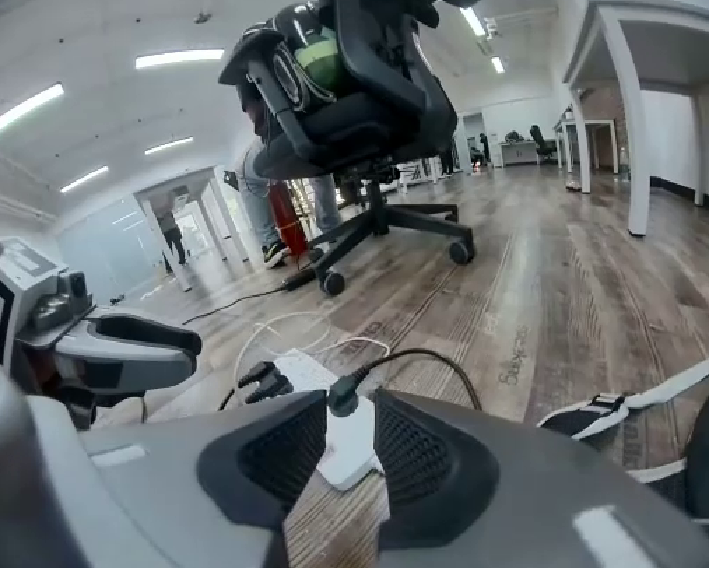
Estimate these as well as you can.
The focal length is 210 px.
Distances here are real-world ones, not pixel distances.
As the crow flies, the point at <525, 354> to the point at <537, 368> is 0.03 m.
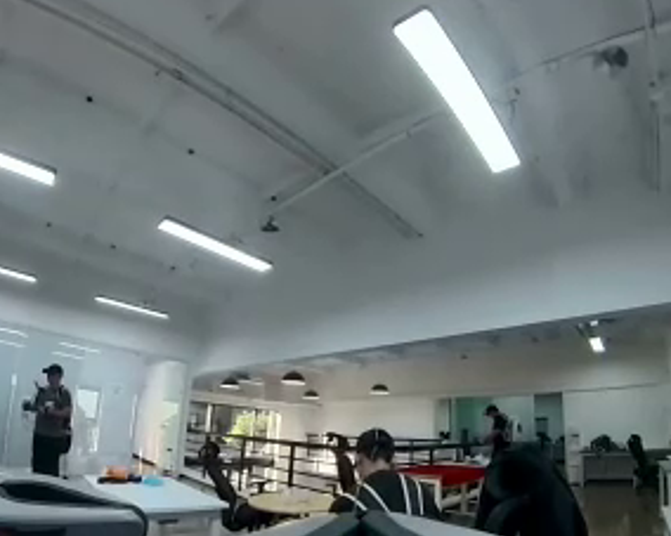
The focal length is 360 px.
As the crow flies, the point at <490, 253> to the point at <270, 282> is 3.51 m.
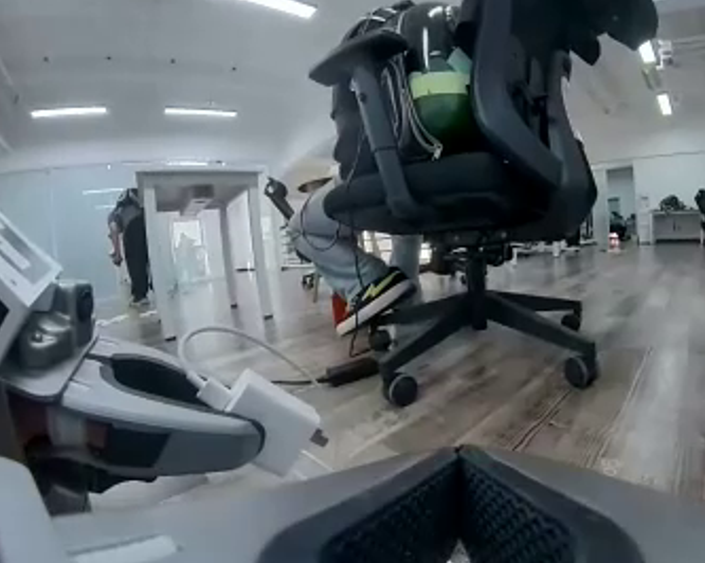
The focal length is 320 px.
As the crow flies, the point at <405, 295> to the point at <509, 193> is 0.49 m.
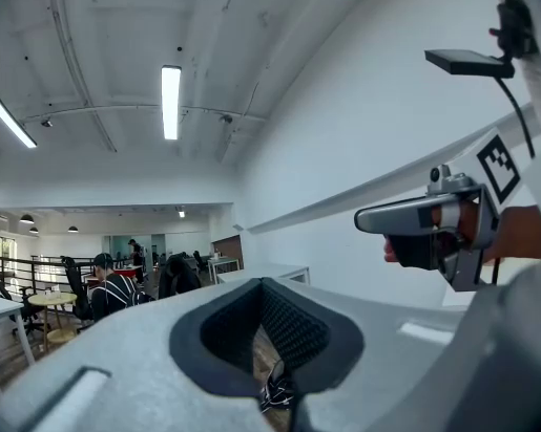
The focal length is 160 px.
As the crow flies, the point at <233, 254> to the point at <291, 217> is 3.09 m.
